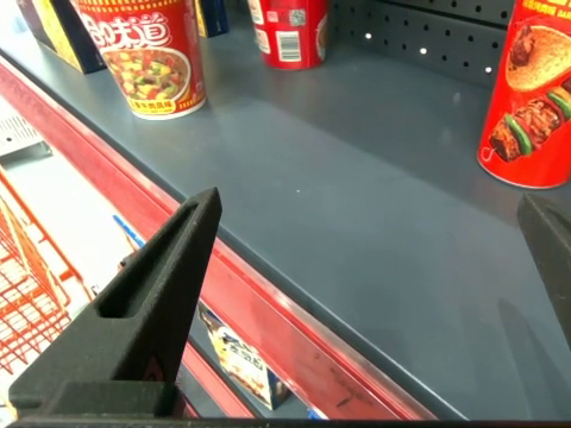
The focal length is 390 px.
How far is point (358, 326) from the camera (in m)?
0.179
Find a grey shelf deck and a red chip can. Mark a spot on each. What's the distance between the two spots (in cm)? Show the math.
Grey shelf deck: at (368, 219), depth ≈ 22.5 cm
Red chip can: at (289, 19), depth ≈ 34.0 cm
Gap across the image ≈ 18.4 cm
Depth gap = 34.0 − 22.5 = 11.5 cm
Distance = √(gap across the image² + depth gap²) = √(18.4² + 11.5²) = 21.7 cm
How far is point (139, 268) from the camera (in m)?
0.088
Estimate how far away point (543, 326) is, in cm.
18.0
